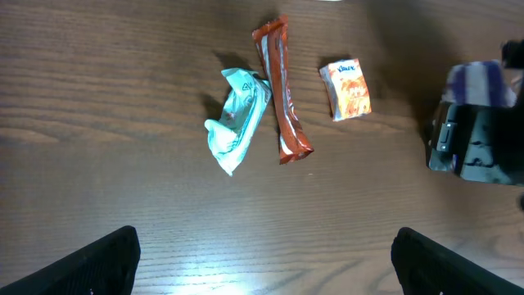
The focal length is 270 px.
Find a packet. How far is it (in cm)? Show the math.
Position in the image: (270, 36)
Endpoints: (269, 23), (296, 160)
Size in pixels = sqrt((296 - 269)^2 + (160 - 23)^2) = 140 px
Actual size ≈ 17.0 cm
Depth = focal length * actual size / size in pixels = 270 * 17.0 / 140 = 32.8 cm
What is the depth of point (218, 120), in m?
0.33
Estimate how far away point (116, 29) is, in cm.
29.7
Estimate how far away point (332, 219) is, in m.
0.37
